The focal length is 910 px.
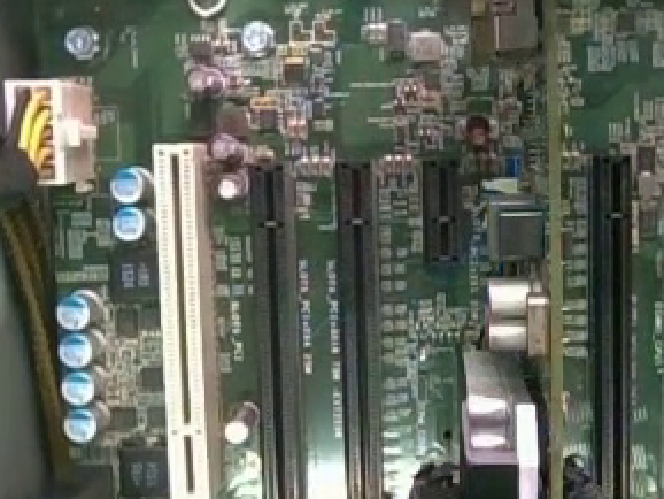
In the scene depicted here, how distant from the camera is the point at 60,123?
206 mm

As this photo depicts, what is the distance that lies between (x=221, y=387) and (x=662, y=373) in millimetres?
110

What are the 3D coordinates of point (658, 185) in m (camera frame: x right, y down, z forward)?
(0.081, -0.016, 0.215)

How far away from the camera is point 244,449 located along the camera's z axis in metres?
0.23

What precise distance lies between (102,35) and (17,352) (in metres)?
0.08

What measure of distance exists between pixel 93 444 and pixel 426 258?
0.310ft

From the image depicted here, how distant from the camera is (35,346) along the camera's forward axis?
23.0 cm

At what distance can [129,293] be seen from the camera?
0.750ft

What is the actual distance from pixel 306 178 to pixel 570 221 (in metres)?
0.07

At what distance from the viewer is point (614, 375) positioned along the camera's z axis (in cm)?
21.9

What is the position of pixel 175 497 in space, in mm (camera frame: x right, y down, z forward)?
(-36, 58, 221)

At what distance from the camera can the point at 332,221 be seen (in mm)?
225

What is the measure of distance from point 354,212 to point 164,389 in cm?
6.5

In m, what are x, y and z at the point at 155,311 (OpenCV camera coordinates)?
(-0.042, 0.015, 0.229)

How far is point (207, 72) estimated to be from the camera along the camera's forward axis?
0.21 m

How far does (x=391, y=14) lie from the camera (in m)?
0.22

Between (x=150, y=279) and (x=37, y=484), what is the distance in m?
0.06

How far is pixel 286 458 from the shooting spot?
0.755 feet
